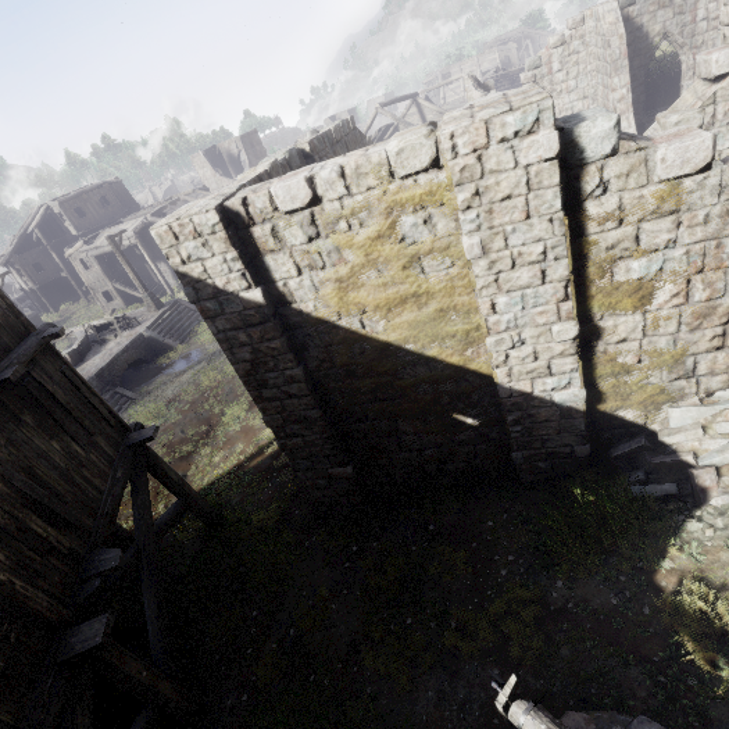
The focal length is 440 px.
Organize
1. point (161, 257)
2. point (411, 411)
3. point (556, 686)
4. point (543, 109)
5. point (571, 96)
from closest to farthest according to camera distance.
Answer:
point (543, 109)
point (556, 686)
point (411, 411)
point (571, 96)
point (161, 257)

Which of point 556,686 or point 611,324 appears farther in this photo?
point 611,324

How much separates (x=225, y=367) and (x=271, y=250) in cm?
1448

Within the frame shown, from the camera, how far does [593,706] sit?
535 cm

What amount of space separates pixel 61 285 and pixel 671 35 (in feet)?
179

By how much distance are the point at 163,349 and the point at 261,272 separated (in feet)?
65.9

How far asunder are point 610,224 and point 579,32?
1962 cm

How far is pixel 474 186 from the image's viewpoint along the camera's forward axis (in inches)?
227

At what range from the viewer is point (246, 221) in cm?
699

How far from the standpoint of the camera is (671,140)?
5509 millimetres

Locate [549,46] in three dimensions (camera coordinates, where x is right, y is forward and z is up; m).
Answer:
(8.44, 20.37, 14.50)

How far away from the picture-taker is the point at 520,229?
19.6 ft

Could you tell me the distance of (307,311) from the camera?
776 cm

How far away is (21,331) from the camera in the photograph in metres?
8.32

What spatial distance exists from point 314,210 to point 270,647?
812 cm

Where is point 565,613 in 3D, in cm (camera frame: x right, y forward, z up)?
(299, 651, -370)

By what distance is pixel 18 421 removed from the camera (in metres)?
7.19

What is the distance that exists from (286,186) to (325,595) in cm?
767

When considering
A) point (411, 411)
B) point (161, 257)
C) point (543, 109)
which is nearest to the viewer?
point (543, 109)

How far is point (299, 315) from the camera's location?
784 centimetres

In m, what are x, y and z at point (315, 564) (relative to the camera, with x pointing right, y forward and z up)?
(-1.08, 9.89, -4.48)

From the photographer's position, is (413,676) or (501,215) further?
(413,676)

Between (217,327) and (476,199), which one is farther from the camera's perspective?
(217,327)
